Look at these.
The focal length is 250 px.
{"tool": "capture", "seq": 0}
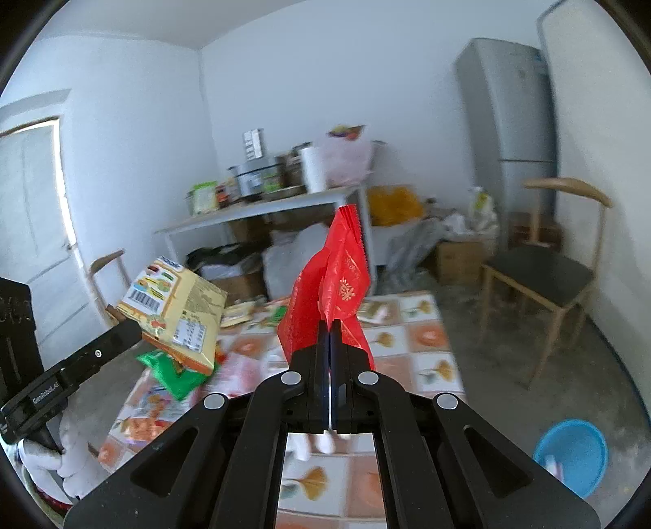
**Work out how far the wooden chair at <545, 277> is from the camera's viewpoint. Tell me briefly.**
I'd say 0.620 m.

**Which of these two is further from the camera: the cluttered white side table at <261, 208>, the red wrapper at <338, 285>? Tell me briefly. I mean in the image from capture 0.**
The cluttered white side table sits farther back.

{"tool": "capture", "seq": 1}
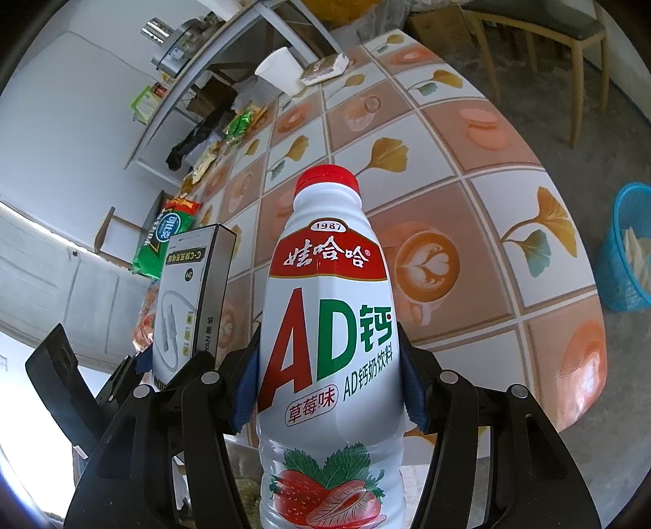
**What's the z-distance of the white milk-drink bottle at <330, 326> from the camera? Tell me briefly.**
Approximately 0.086 m.

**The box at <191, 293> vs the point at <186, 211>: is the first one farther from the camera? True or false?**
false

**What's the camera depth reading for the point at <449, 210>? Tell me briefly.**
0.145 m, roughly.

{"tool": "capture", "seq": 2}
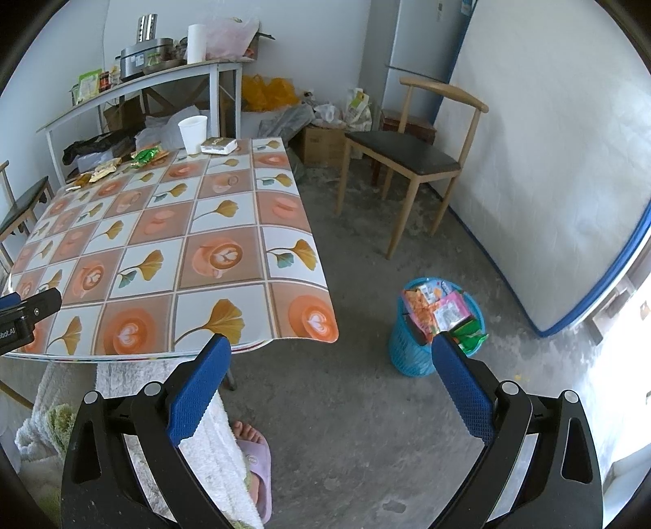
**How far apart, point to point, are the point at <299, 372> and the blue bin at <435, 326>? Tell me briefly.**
~0.392 m

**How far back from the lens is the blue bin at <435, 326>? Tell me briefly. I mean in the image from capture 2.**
Somewhere near 0.518 m.

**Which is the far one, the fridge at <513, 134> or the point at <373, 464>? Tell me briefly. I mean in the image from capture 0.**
That would be the fridge at <513, 134>.

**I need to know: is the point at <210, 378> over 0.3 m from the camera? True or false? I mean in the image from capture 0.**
true

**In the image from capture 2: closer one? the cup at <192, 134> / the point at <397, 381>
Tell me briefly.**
The cup at <192, 134>, it seems.

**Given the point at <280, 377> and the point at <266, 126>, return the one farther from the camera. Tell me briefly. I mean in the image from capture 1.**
That would be the point at <266, 126>.

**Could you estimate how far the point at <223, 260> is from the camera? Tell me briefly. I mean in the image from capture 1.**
0.189 m.

